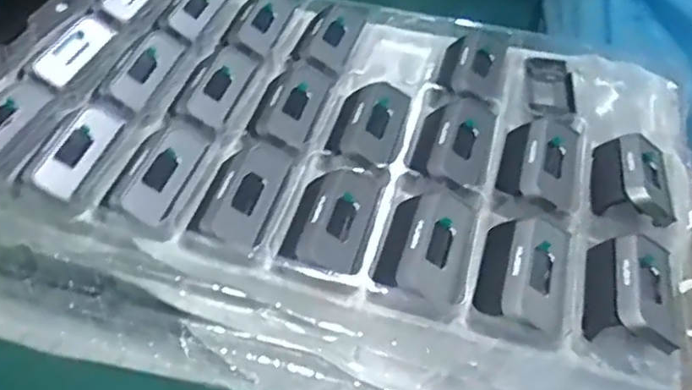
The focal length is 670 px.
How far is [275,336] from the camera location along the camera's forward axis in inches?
17.02

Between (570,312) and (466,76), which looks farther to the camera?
(466,76)

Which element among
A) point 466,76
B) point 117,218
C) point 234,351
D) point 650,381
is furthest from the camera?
point 466,76

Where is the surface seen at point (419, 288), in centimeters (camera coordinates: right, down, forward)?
(4.1, 5.2, 37.7)

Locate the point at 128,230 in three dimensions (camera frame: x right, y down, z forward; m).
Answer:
(-0.135, 0.022, 0.410)

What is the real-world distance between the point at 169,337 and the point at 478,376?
0.705ft

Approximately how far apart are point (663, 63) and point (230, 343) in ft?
2.473

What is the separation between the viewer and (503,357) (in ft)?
1.261

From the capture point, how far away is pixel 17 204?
0.426 meters

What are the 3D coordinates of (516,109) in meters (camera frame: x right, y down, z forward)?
(0.129, -0.065, 0.511)

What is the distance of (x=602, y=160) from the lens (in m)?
0.458

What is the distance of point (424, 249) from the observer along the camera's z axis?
0.392 meters

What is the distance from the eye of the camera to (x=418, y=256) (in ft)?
1.277

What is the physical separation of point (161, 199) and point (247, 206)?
54 mm

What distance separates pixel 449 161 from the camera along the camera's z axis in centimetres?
44.8

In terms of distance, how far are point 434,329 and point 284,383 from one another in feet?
0.427

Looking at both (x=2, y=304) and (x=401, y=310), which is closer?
(x=401, y=310)

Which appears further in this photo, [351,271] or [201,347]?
[201,347]

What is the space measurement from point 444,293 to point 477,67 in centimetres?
21.2

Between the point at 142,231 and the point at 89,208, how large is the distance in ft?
0.128

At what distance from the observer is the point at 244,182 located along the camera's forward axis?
1.362 feet

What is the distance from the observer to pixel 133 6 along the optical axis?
0.563 meters

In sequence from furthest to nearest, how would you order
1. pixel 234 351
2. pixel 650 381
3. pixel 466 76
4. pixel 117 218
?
1. pixel 466 76
2. pixel 234 351
3. pixel 117 218
4. pixel 650 381
